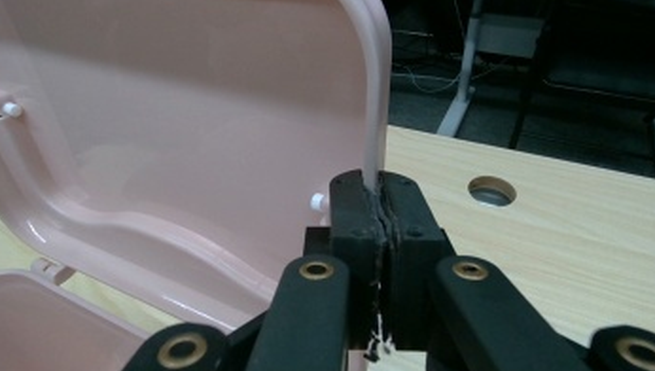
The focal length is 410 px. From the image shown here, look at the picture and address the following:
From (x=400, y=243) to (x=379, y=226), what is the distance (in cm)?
1.2

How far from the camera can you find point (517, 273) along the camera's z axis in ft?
1.178

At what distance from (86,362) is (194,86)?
0.706 ft

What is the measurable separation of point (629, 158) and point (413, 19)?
1171 millimetres

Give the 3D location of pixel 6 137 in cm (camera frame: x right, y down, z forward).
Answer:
(-16.2, -2.4, 20.9)

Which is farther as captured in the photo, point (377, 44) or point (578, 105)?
point (578, 105)

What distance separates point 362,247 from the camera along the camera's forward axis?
7.8cm

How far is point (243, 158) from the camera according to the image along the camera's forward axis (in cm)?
17.6

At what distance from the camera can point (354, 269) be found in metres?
0.079

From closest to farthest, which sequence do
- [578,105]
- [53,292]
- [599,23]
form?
[53,292] < [599,23] < [578,105]

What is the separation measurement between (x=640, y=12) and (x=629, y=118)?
0.868 meters

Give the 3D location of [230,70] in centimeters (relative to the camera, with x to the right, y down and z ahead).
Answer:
(-3.8, -4.5, 16.0)

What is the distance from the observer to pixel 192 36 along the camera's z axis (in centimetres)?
16.0

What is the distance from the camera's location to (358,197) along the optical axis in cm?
9.4

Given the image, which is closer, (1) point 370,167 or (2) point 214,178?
(1) point 370,167

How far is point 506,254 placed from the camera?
0.375 metres

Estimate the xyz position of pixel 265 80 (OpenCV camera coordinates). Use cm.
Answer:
(-2.3, -3.9, 15.2)

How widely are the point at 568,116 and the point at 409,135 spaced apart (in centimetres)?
144.6

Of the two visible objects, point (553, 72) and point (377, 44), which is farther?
point (553, 72)

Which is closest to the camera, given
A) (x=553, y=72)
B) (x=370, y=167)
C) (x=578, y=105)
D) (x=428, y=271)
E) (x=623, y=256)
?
(x=428, y=271)

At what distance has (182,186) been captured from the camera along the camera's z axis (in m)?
0.200

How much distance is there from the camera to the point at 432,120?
1.671 meters

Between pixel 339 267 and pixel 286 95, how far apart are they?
9.3 cm
